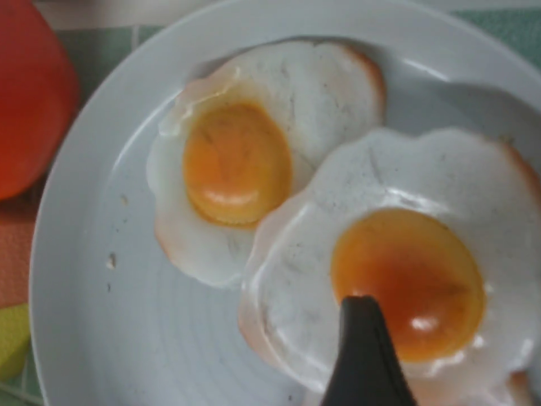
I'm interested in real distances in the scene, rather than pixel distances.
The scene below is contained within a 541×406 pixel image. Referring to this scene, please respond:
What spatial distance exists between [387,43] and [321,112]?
25 millimetres

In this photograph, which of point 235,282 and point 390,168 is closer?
point 390,168

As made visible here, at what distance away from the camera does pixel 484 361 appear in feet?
0.368

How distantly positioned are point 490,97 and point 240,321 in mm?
88

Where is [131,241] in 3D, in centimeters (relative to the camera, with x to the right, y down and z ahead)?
(-5.0, 1.4, 18.2)

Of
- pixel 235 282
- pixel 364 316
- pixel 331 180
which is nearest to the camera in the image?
pixel 364 316

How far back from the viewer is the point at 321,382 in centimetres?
12.8

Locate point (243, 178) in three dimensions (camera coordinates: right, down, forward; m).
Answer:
(-0.008, -0.007, 0.148)

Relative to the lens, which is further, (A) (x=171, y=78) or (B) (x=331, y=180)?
(A) (x=171, y=78)

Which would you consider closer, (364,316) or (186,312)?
(364,316)

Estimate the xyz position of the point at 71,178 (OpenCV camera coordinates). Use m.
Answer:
(-0.069, -0.009, 0.178)

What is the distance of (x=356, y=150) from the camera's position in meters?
0.127

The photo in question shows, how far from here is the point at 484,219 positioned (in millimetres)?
111

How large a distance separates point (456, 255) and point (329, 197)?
0.033m

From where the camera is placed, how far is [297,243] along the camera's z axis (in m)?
0.131

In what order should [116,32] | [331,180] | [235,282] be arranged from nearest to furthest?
[331,180] < [235,282] < [116,32]

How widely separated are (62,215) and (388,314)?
0.124 meters

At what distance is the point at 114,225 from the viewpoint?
0.603 feet

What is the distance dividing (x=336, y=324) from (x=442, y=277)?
0.030 metres

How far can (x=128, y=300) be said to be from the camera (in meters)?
0.185

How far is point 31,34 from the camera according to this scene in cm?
16.6

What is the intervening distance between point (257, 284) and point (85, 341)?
9.3 cm

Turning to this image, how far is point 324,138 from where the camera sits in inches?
5.50
